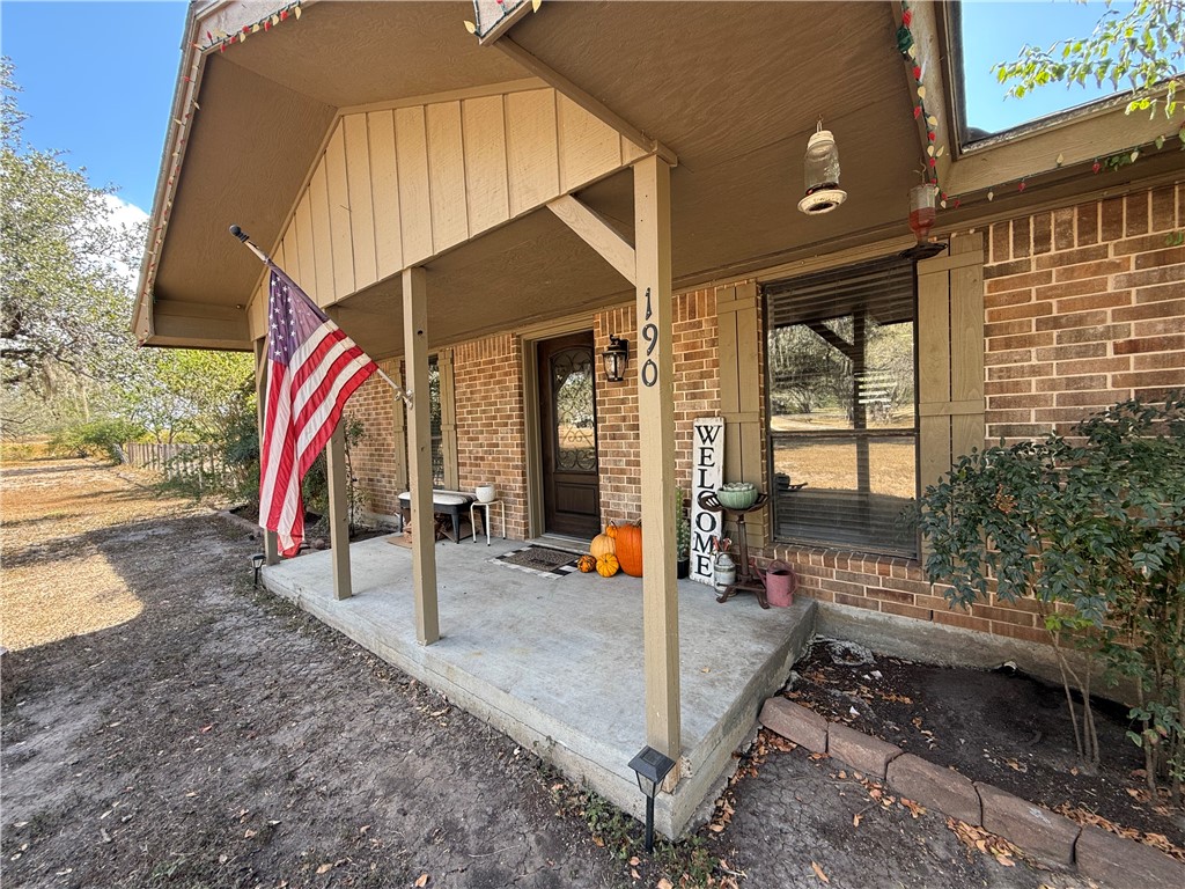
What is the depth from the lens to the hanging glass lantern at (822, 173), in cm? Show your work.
Opposite edges: (821, 119), (809, 215)
Real span parallel to the image plane ≈ 32.8 cm
Span in pixels = √((821 − 809)² + (215 − 119)²) = 97 px
Focal length ≈ 470 px
Distance from the camera = focal length × real span ÷ span in pixels = 470 × 32.8 ÷ 97 = 158.9 cm
